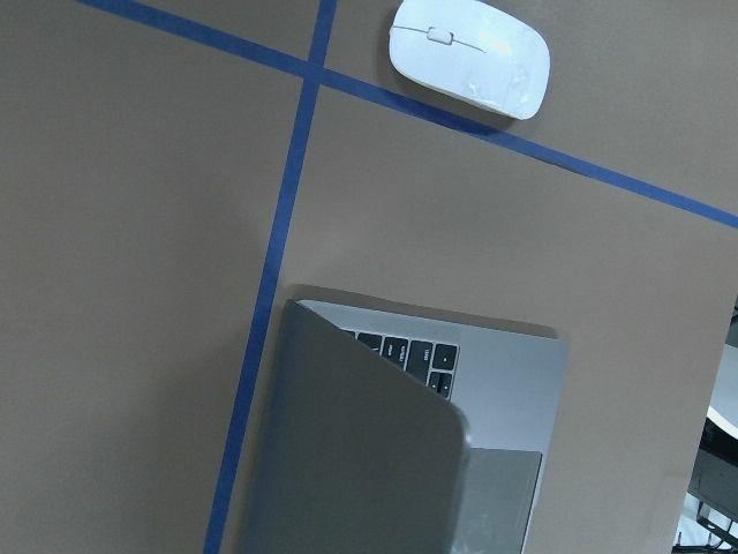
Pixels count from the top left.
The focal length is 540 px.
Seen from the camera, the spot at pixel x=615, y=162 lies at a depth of 16 inches.
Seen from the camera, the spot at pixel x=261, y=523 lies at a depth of 12 inches.
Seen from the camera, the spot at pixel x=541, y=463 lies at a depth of 16 inches.
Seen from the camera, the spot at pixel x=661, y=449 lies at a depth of 18 inches.
